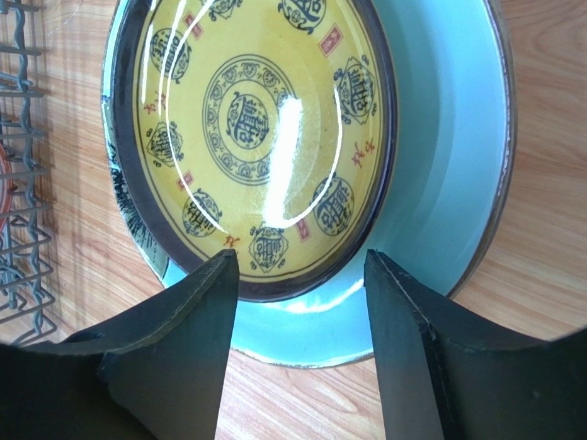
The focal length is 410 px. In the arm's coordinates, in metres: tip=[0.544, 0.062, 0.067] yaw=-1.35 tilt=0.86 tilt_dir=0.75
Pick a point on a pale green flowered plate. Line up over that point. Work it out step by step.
Pale green flowered plate: at (453, 128)
Where the gripper would land: (318, 249)
Error right in the picture ≈ 0.051 m
Error up in the picture ≈ 0.046 m
Picture right, in the arm's axes = (cos(yaw), sin(yaw)) = (cos(-1.35), sin(-1.35)) = (0.219, -0.976)
Picture up, in the arm's axes = (-sin(yaw), cos(yaw)) = (0.976, 0.219)
Move = error right * picture right + error up * picture up = 0.051 * (0.219, -0.976) + 0.046 * (0.976, 0.219) = (0.056, -0.040) m
Goal = tip + move = (0.544, 0.062) + (0.056, -0.040) = (0.600, 0.022) m
Length of the move = sqrt(0.056^2 + (-0.040)^2) = 0.069 m
Lined up already (within 0.02 m)? 0.069 >= 0.02, so no
